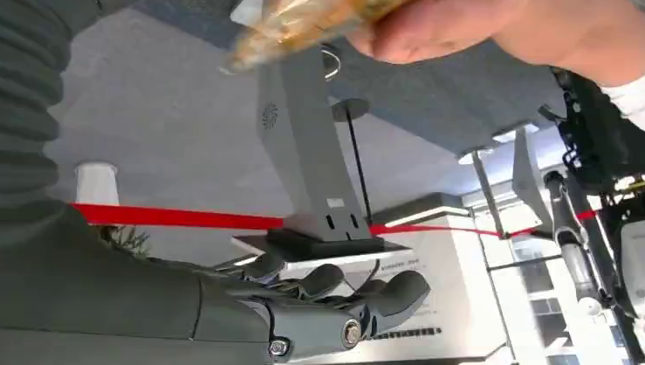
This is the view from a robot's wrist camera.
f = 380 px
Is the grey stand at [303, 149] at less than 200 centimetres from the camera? yes
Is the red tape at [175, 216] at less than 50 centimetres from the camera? no
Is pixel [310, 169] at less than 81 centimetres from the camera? no
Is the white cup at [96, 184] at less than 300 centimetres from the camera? yes
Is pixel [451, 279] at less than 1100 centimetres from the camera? yes
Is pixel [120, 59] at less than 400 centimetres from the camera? yes
